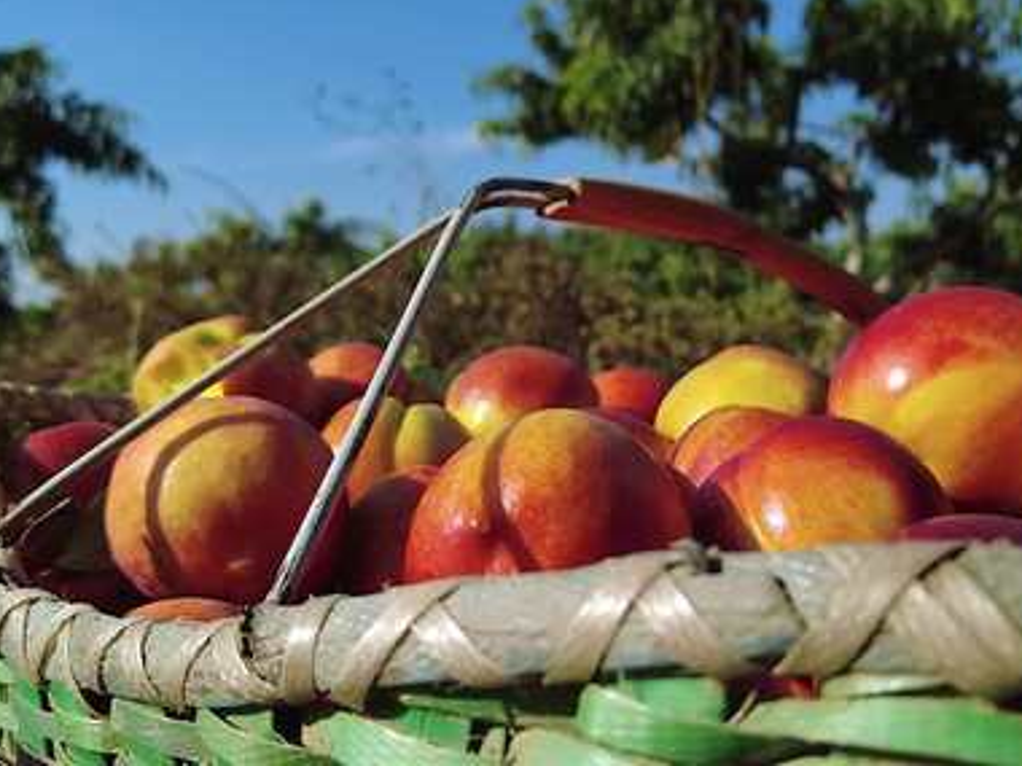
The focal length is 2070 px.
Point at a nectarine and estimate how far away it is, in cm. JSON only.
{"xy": [544, 501], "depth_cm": 46.8}
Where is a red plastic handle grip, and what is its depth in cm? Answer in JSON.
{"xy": [716, 235], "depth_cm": 60.4}
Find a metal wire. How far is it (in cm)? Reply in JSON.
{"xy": [200, 385], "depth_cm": 49.7}
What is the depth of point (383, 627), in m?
0.388
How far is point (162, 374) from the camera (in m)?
0.741
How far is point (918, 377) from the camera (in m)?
0.538
